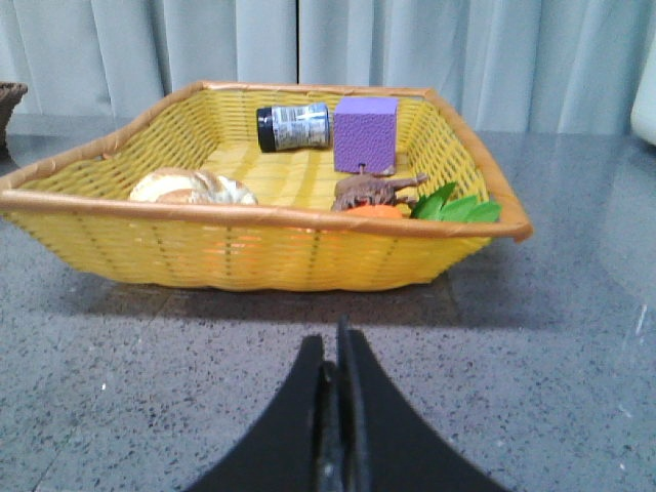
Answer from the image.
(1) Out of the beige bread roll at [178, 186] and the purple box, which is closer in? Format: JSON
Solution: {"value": "beige bread roll"}
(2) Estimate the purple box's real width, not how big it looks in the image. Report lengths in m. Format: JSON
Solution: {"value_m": 0.060}
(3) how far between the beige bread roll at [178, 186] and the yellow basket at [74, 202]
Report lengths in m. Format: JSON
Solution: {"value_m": 0.078}
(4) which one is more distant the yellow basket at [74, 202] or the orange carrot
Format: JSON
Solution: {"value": "orange carrot"}
